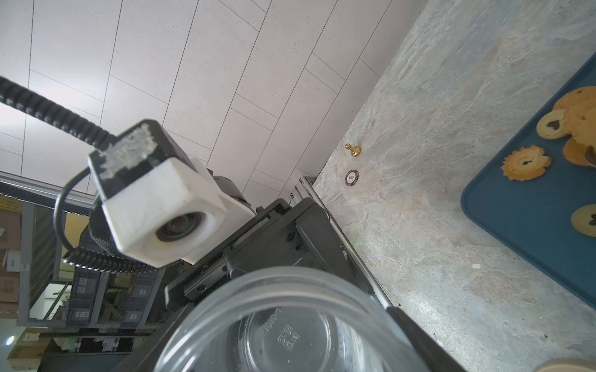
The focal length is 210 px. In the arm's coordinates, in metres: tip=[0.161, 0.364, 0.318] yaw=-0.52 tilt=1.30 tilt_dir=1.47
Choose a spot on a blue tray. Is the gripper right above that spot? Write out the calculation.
Blue tray: pixel (524, 212)
Spot straight below the gripper: (511, 341)
Offset right in the picture: about 0.071 m
Offset up in the picture: about 0.121 m
Picture right, in the arm's axes = (cos(yaw), sin(yaw)) = (cos(-0.52), sin(-0.52)) = (0.868, -0.497)
Picture up, in the arm's axes = (-sin(yaw), cos(yaw)) = (0.497, 0.868)
Move = offset right * picture right + offset up * picture up = 0.071 * (0.868, -0.497) + 0.121 * (0.497, 0.868) = (0.122, 0.070) m
New position = tip + move = (0.161, 0.364) + (0.122, 0.070) = (0.283, 0.434) m
Length of the move = sqrt(0.122^2 + 0.070^2) = 0.141 m
Lined up (within 0.02 m)? 0.141 >= 0.02, so no
